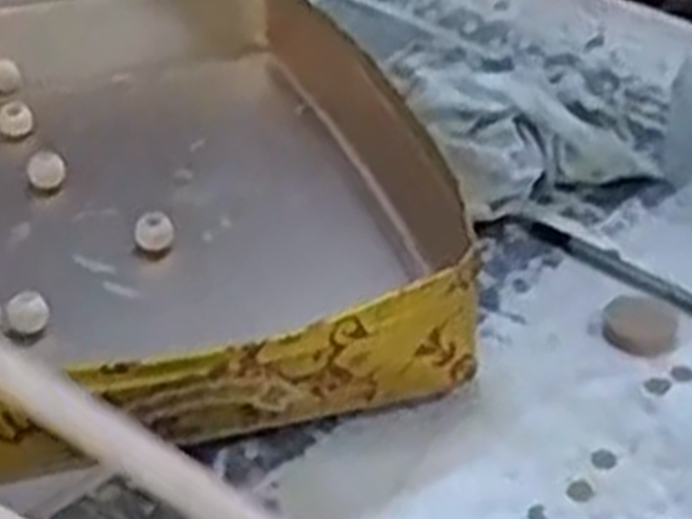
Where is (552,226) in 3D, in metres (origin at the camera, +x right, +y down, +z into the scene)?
(0.110, -0.018, 0.772)

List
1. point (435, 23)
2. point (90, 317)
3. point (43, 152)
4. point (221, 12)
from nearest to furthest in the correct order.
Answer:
point (90, 317) < point (43, 152) < point (221, 12) < point (435, 23)

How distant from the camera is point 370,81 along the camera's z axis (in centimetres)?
77.8

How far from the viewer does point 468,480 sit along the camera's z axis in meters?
0.620

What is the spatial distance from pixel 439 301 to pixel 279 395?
0.078 metres

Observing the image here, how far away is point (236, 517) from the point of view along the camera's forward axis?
33.1 cm

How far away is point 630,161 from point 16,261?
13.45 inches

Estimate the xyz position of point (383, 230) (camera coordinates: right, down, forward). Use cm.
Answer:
(1.9, -1.5, 74.1)

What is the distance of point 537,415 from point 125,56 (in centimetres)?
37.8

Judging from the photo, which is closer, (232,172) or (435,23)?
(232,172)

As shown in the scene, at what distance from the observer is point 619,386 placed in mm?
669

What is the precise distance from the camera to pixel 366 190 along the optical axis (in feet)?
2.521

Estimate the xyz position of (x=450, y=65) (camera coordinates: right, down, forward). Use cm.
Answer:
(5.9, -10.9, 81.1)

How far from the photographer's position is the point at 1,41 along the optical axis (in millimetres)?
852

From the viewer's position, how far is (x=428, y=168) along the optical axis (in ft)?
2.298

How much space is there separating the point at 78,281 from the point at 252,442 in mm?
126

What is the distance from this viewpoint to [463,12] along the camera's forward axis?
0.993 m

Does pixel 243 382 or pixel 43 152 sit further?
pixel 43 152

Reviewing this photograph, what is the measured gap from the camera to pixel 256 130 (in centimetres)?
82.4

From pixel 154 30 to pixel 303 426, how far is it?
1.119 feet

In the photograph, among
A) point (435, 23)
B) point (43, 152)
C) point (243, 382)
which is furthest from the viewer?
point (435, 23)

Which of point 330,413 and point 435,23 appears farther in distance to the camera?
point 435,23

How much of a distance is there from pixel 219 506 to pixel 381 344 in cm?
27.6
